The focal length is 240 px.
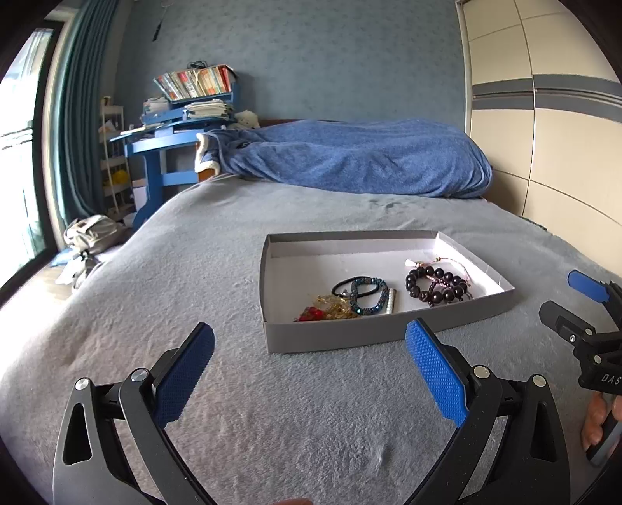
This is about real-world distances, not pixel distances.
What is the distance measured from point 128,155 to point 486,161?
6.921 ft

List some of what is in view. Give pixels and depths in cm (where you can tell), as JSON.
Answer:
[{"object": "shallow grey tray", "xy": [389, 334], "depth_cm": 19.5}, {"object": "grey bed", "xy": [194, 272], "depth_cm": 30.0}, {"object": "blue bead bracelet", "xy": [369, 295]}]

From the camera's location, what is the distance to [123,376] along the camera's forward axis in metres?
0.137

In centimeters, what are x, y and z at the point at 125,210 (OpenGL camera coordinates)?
(-154.1, 38.7, -152.7)

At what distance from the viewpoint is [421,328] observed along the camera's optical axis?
0.098m

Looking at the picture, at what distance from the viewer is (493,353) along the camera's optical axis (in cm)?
17.3

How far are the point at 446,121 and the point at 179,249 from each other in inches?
84.33

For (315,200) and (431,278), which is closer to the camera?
(431,278)

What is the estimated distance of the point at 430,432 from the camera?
0.380 feet

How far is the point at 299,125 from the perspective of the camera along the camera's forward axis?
1154 millimetres

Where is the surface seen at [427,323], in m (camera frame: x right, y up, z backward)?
(0.108, -0.062, -0.198)

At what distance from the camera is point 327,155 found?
0.965 meters

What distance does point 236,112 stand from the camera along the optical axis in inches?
56.61

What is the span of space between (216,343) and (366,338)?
13.3 cm

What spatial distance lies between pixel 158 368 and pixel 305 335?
0.125 metres

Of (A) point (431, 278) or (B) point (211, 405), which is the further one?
(A) point (431, 278)

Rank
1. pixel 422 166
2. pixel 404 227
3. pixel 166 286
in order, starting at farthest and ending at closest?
pixel 422 166
pixel 404 227
pixel 166 286

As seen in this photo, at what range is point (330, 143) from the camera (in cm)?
108.1
